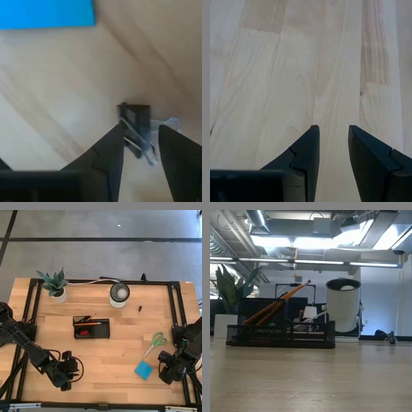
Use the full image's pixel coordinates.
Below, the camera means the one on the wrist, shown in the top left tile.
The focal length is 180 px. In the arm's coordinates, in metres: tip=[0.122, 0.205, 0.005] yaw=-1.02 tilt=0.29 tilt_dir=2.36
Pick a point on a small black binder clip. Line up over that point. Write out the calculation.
Small black binder clip: pixel (135, 121)
Going straight down, the gripper lands at: (147, 126)
Error right in the picture ≈ -0.007 m
Error up in the picture ≈ 0.004 m
Picture right, in the arm's axes = (cos(yaw), sin(yaw)) = (cos(-1.02), sin(-1.02)) = (0.523, -0.852)
Picture up, in the arm's axes = (-sin(yaw), cos(yaw)) = (0.852, 0.523)
Move = error right × picture right + error up × picture up = -0.007 × (0.523, -0.852) + 0.004 × (0.852, 0.523) = (0.000, 0.008) m
Goal = tip + move = (0.122, 0.205) + (0.000, 0.008) = (0.122, 0.213) m
Distance to move = √(0.000² + 0.008²) = 0.008 m
Lined up already (within 0.02 m)? 0.008 < 0.02, so yes
